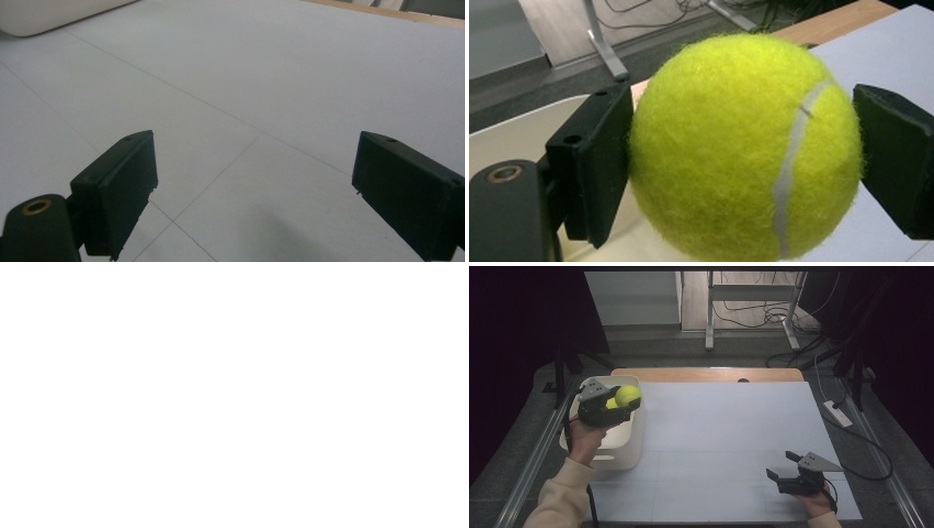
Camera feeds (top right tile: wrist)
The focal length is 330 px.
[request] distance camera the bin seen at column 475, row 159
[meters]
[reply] 0.217 m.
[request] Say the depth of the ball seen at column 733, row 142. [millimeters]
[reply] 82 mm, roughly.
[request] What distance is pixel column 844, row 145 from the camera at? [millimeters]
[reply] It's roughly 87 mm from the lens.
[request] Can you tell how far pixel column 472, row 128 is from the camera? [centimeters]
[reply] That's 140.6 cm.
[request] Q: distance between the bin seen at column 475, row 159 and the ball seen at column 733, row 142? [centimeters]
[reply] About 20.4 cm.
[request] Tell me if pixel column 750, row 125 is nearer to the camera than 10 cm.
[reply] Yes
